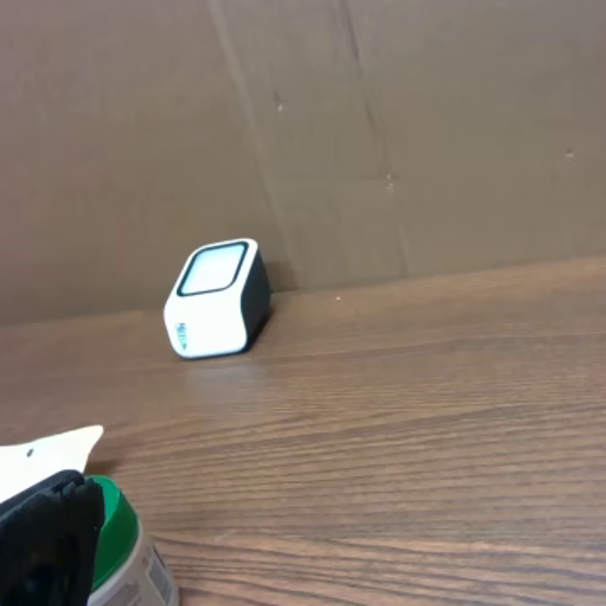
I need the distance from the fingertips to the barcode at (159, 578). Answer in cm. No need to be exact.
25
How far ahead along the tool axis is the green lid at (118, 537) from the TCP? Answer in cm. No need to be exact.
12
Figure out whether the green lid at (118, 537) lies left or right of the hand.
left
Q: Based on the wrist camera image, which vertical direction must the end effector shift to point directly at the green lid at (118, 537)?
down
